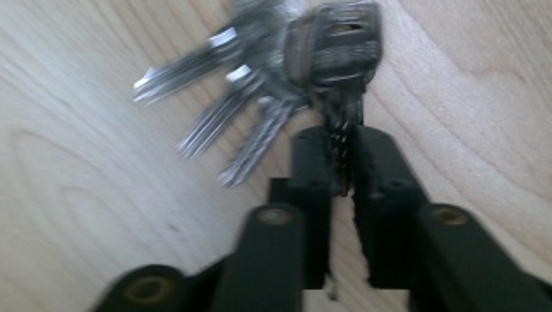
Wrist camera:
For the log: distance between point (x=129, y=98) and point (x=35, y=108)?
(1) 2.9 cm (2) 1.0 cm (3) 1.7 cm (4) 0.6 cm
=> 1
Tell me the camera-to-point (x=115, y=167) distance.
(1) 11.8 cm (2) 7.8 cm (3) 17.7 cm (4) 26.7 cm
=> 1
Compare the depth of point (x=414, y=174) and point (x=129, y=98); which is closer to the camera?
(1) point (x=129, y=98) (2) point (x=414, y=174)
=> 2
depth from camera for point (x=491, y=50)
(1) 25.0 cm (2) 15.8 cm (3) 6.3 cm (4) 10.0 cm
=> 4
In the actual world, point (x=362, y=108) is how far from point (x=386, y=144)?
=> 1.4 cm
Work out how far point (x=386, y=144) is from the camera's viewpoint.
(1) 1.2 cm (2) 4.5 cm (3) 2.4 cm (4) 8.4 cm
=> 4
